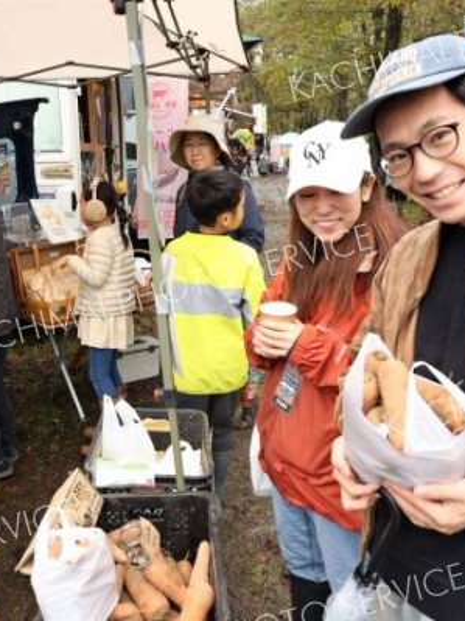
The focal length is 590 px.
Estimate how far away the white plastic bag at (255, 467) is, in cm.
221.9
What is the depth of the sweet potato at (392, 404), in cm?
111.4
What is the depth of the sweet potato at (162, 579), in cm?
212.5
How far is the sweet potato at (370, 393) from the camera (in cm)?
116.5
